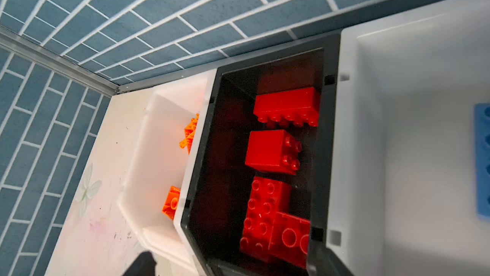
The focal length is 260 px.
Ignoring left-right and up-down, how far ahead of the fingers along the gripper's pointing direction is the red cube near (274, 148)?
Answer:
Something like 0.134 meters.
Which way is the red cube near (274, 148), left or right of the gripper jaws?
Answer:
The answer is right.
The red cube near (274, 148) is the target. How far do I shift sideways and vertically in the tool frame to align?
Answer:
You'd move 0.040 meters to the right and 0.043 meters down.
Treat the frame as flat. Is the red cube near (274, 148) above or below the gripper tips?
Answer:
In the frame, the red cube near (274, 148) is above the gripper tips.
